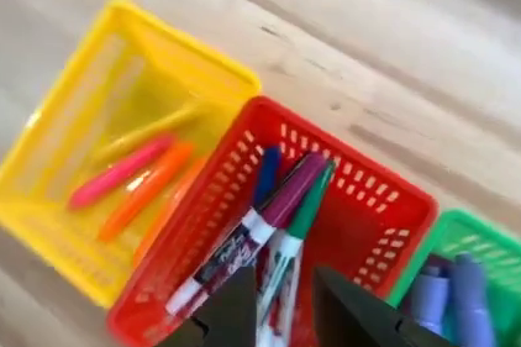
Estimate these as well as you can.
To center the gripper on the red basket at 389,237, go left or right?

Right

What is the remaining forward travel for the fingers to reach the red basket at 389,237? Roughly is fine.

Around 4 inches

